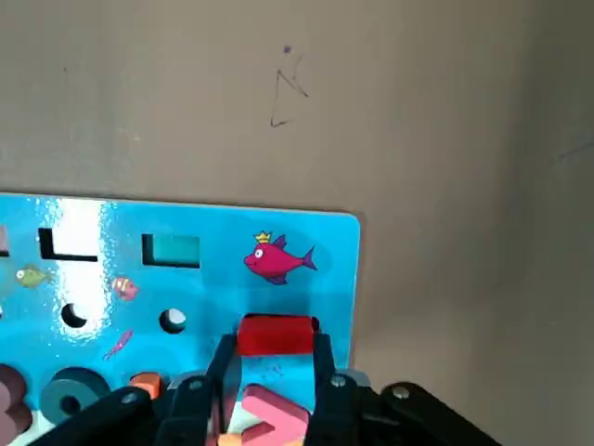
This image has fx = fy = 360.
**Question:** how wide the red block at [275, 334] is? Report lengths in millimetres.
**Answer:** 17 mm

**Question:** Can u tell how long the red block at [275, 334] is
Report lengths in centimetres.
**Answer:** 3 cm

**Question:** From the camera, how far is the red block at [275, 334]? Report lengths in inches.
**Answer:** 6 in

